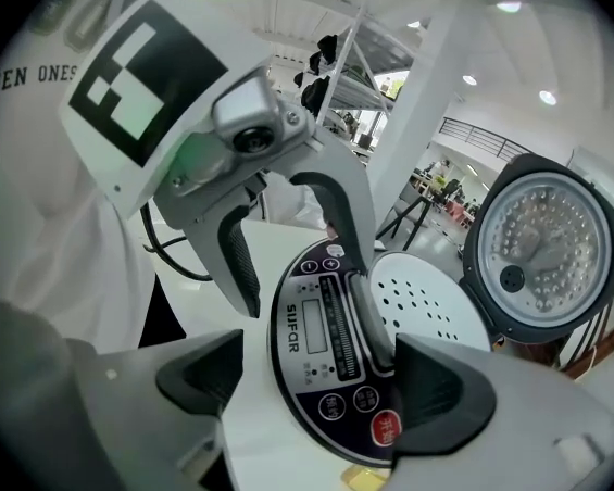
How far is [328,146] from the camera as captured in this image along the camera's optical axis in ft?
0.338

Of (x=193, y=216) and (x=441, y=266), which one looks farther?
(x=441, y=266)

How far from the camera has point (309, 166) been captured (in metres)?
0.105

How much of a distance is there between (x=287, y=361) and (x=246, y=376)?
0.207 metres

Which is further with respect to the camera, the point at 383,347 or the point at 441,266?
the point at 441,266

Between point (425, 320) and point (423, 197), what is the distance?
1217 millimetres

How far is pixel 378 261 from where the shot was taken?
0.209m

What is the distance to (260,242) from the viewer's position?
45.9 centimetres

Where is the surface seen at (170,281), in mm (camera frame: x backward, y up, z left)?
(-297, -75, 299)

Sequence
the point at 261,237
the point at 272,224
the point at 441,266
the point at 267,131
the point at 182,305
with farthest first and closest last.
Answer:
the point at 441,266, the point at 272,224, the point at 261,237, the point at 182,305, the point at 267,131

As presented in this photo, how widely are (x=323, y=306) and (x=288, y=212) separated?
2.972ft

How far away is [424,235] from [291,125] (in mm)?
3223

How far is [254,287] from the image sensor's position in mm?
138

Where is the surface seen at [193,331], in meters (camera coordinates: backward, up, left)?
(-0.240, -0.151, 0.204)

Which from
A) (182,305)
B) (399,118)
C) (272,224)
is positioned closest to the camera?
(182,305)

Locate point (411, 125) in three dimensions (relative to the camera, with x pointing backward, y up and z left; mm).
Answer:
(-761, 744, -618)

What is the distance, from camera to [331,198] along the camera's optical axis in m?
0.122

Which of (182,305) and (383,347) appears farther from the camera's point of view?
(182,305)

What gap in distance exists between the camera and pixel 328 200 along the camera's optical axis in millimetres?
129

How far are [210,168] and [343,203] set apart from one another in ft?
0.300

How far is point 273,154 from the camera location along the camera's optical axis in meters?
0.099

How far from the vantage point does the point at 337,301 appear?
0.392 feet

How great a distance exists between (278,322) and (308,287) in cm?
3.6
